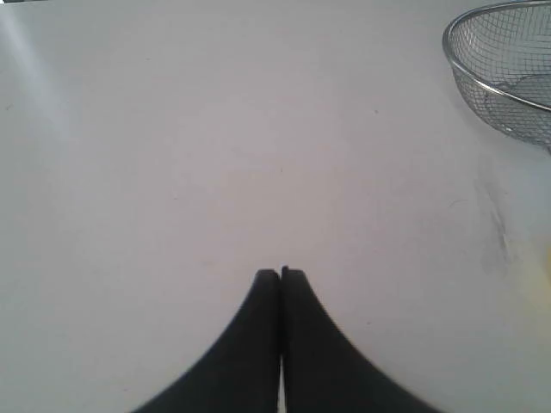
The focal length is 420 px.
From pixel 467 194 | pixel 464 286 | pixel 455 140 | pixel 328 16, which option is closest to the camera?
pixel 464 286

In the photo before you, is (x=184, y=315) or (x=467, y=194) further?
(x=467, y=194)

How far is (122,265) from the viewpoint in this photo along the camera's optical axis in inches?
11.13

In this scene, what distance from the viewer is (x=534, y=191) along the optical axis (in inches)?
12.70

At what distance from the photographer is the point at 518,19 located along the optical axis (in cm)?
41.9

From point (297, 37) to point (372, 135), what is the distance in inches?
8.33

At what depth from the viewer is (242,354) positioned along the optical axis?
0.248 ft

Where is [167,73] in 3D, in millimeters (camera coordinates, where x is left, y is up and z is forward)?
(118, 126, 471)

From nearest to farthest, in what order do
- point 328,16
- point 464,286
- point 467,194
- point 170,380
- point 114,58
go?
point 170,380
point 464,286
point 467,194
point 114,58
point 328,16

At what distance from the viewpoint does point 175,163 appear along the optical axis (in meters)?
0.358

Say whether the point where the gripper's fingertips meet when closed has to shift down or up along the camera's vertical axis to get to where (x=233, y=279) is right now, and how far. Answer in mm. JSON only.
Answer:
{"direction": "down", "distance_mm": 27}

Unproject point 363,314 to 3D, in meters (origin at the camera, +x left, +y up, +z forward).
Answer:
(-0.053, -0.075, 0.251)

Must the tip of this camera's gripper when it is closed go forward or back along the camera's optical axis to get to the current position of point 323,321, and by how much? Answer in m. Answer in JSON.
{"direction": "back", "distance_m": 0.032}

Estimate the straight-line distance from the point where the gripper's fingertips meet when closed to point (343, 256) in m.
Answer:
0.169

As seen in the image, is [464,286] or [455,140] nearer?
[464,286]

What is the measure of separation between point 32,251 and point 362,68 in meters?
0.361

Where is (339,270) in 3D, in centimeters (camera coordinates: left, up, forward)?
(-4.2, -5.4, 27.4)

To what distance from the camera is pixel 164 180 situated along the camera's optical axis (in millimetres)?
343

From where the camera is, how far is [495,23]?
414mm

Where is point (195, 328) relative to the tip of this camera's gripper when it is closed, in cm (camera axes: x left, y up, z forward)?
(4.8, -5.0, 12.9)

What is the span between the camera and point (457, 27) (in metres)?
0.386

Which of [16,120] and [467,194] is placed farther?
[16,120]

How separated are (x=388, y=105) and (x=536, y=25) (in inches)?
6.63

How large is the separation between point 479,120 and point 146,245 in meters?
0.309

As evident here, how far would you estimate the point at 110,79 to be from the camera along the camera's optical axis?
46.5 cm

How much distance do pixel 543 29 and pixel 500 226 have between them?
0.248 m

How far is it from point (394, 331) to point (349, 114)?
0.221m
